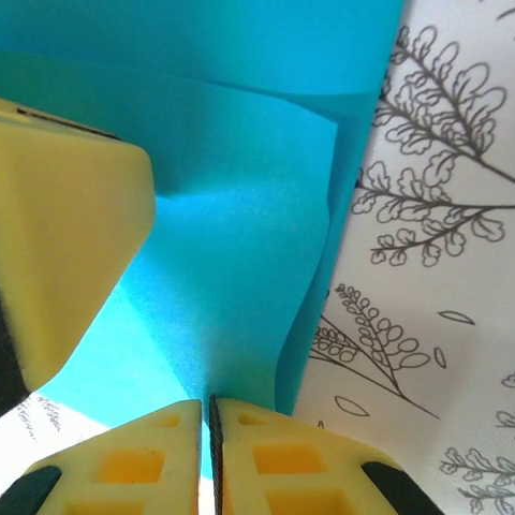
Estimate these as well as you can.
[INFO] Euclidean distance to the blue paper sheet @ column 247, row 99 from fingertips: 7 cm
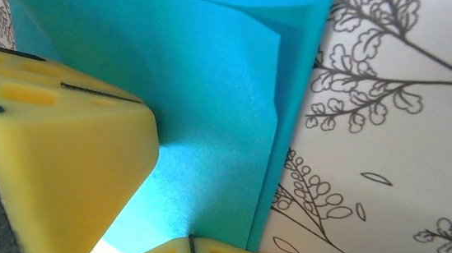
[INFO] Euclidean distance to the blue paper sheet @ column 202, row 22 from fingertips: 6 cm
